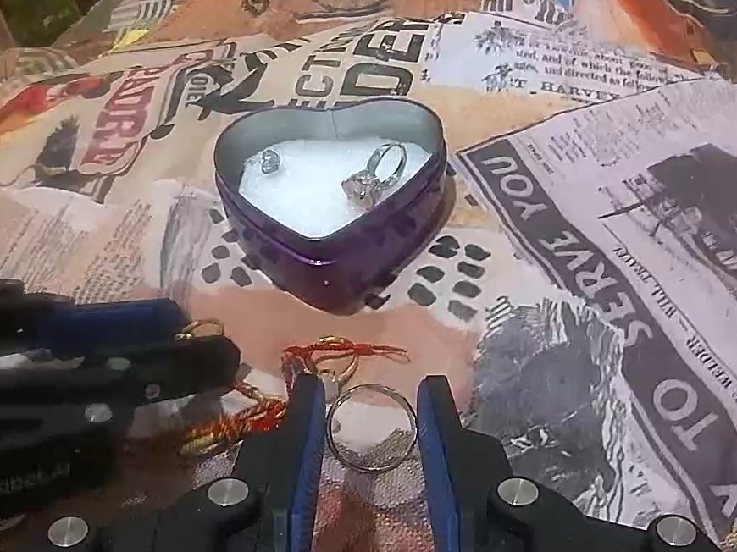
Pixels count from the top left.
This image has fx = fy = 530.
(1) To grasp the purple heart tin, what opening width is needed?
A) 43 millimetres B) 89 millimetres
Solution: B)
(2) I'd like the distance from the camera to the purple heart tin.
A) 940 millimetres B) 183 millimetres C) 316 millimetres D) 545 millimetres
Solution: B)
